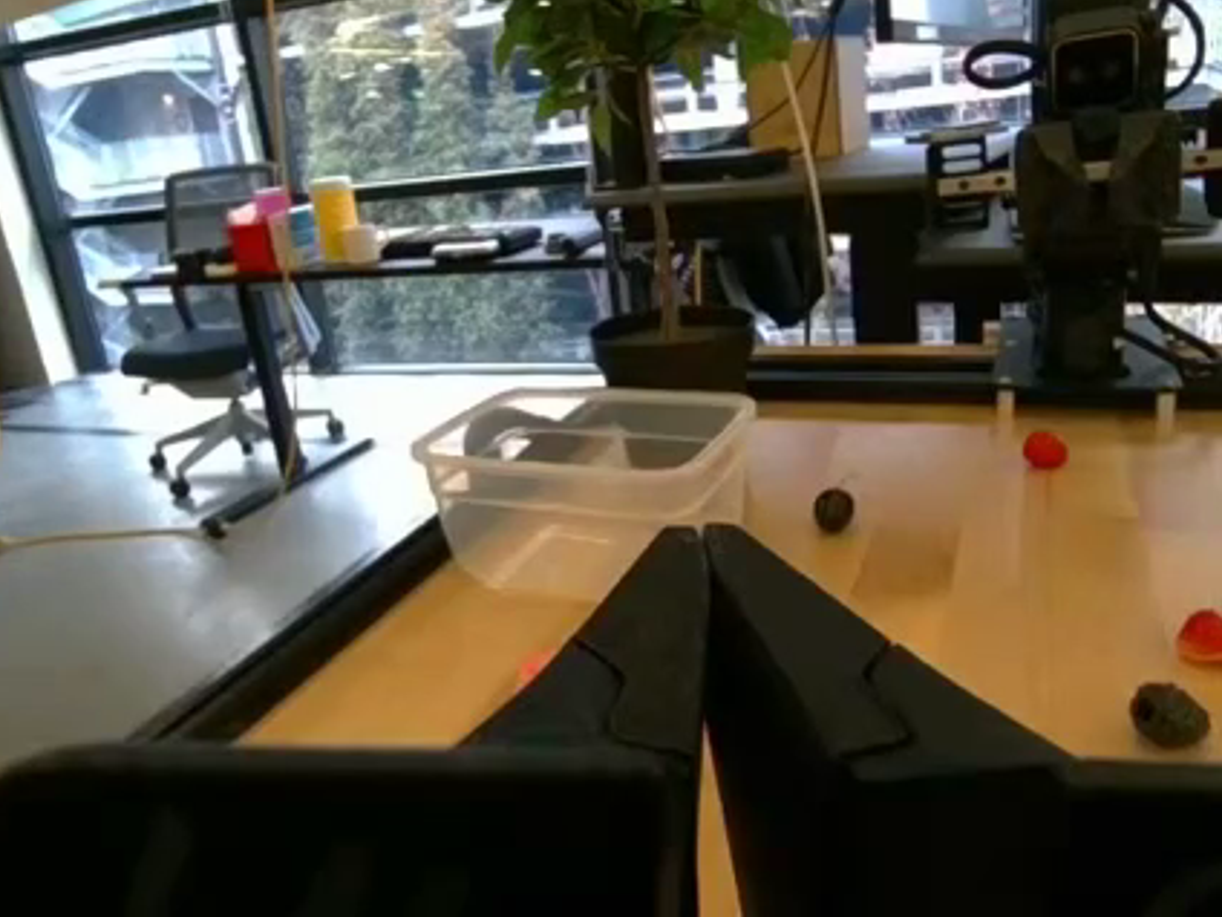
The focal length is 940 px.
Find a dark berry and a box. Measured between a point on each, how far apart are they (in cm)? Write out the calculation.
Dark berry: pixel (1168, 716), depth ≈ 35.1 cm
Box: pixel (572, 468), depth ≈ 45.3 cm
Difference in the image plane ≈ 24.7 cm
Depth difference = 45.3 - 35.1 = 10.2 cm
Distance = √(difference in the image plane² + depth difference²) = √(24.7² + 10.2²) = 26.7 cm
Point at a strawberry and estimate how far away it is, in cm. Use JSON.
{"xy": [1214, 638], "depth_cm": 39.9}
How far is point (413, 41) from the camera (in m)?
3.309
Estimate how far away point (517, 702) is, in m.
0.065
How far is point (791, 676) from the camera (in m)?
0.070
